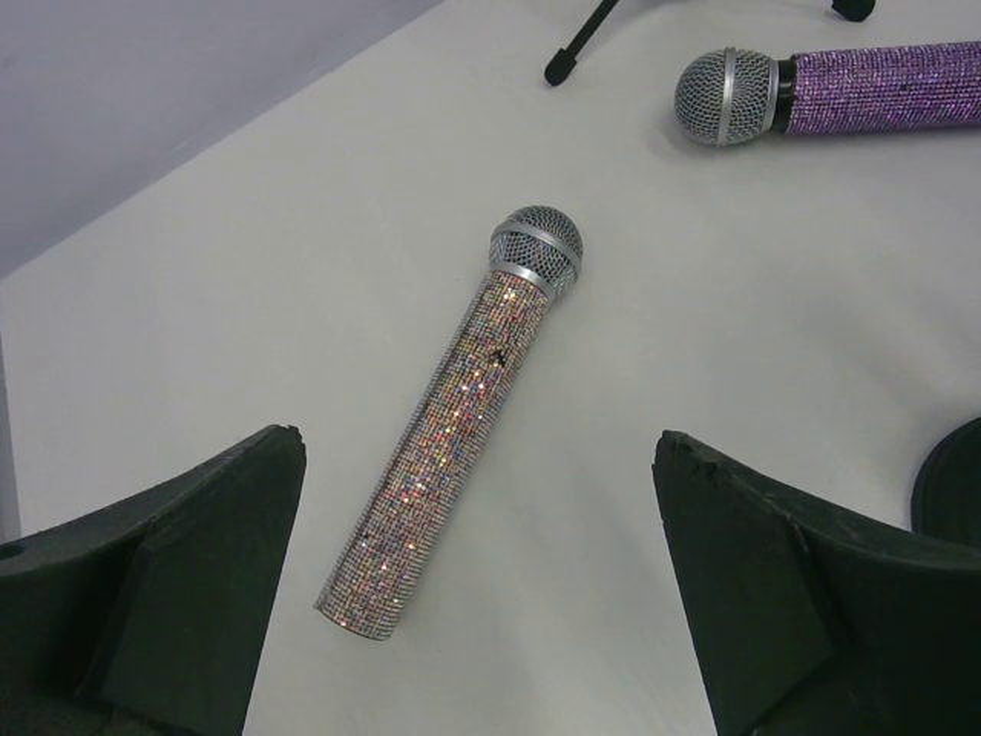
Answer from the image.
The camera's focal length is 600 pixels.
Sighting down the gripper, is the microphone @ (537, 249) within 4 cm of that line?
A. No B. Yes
A
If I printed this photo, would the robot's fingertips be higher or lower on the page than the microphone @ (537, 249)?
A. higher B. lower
B
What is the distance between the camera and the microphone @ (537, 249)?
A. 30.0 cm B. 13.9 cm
A
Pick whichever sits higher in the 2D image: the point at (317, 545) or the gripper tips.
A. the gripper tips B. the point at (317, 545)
A
